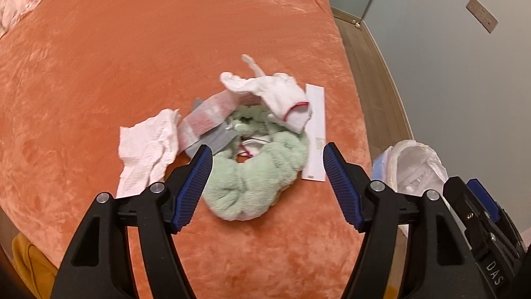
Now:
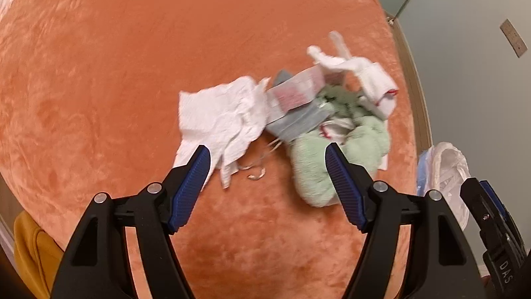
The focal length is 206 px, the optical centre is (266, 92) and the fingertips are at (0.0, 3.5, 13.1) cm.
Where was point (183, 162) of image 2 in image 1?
[125, 183]
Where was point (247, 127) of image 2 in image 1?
[167, 152]
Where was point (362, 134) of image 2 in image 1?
[263, 151]
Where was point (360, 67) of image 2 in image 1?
[261, 86]
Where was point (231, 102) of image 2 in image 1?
[155, 132]
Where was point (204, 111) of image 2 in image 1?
[137, 142]
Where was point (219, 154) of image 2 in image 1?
[147, 175]
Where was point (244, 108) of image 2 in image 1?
[164, 137]
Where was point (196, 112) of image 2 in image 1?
[132, 143]
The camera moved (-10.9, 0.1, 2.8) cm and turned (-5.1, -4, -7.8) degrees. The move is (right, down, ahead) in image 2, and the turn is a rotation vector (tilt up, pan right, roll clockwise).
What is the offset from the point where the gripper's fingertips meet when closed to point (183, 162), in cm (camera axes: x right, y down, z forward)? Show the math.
In image 1: (125, 183)
Lens distortion: too large to triangulate
Estimated depth ≈ 22.8 cm
Right of the camera ≈ -10.3 cm
Down from the camera ≈ 8.6 cm
Offset = (right, down, depth) − fingertips = (-10.3, 8.6, 22.8) − (0.0, 3.5, 13.1) = (-10.3, 5.1, 9.7) cm
Would the fingertips close on that exact spot? no
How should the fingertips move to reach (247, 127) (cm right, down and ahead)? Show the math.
In image 1: (167, 152)
Lens distortion: too large to triangulate
Estimated depth ≈ 24.7 cm
Right of the camera ≈ -2.4 cm
Down from the camera ≈ 4.3 cm
Offset = (right, down, depth) − fingertips = (-2.4, 4.3, 24.7) − (0.0, 3.5, 13.1) = (-2.4, 0.8, 11.6) cm
Would the fingertips close on that exact spot? no
